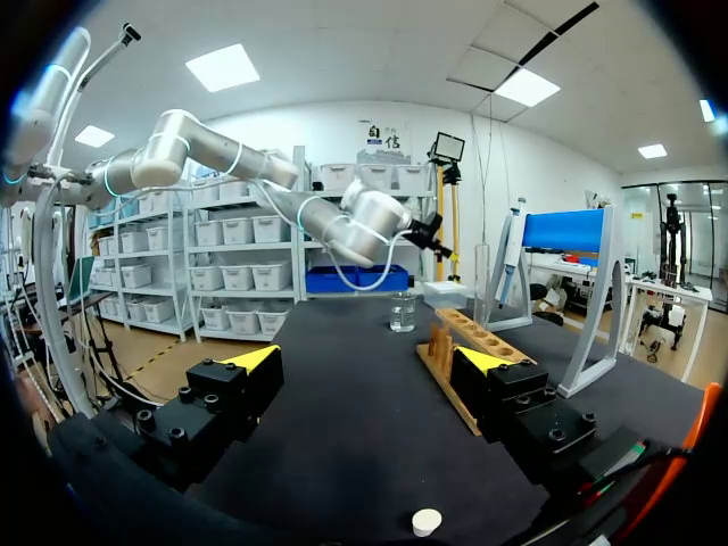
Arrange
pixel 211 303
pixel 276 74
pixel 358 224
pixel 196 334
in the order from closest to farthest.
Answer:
pixel 358 224 < pixel 276 74 < pixel 196 334 < pixel 211 303

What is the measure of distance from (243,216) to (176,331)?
4.838 ft

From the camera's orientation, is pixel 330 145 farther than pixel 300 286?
Yes

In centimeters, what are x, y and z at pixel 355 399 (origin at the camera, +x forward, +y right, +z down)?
(29.7, -1.9, 18.6)

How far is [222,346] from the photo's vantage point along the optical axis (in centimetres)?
191.0

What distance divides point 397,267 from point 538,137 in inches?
118.92

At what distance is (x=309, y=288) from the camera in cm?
192.5

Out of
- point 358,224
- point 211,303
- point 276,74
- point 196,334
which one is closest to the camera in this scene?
point 358,224

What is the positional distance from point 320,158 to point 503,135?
241.2 centimetres

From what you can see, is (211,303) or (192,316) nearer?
(192,316)

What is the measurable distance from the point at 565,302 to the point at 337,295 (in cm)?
303.3

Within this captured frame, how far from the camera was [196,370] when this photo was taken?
0.211 ft

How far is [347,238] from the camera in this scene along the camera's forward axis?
1.866 feet

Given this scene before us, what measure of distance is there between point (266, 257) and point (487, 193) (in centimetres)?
264.6

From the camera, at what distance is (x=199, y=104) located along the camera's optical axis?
176.6cm

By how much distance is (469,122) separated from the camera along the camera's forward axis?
2451 millimetres

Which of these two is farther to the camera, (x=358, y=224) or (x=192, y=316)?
(x=192, y=316)

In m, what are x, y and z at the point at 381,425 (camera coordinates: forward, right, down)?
(0.240, 0.015, 0.191)

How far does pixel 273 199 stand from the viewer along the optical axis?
0.627 metres

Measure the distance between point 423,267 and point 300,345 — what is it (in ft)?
6.894

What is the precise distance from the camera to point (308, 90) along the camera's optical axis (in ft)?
6.657

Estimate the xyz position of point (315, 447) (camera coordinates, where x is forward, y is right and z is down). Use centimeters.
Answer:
(20.1, -5.8, 19.8)

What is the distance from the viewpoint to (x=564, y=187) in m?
2.669
